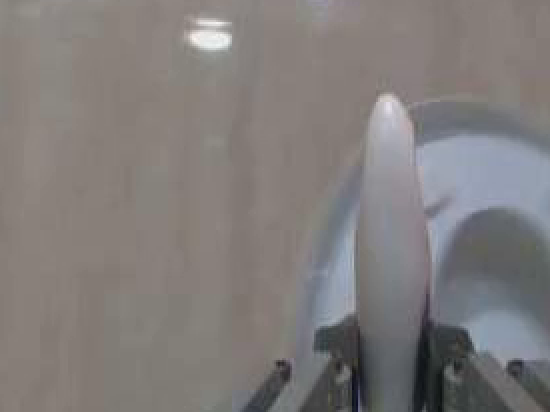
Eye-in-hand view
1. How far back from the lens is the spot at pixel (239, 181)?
90.1 cm
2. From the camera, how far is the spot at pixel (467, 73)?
94.0 cm
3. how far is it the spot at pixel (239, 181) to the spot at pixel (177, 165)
8.4 cm
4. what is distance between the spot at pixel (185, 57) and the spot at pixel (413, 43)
33.3 cm
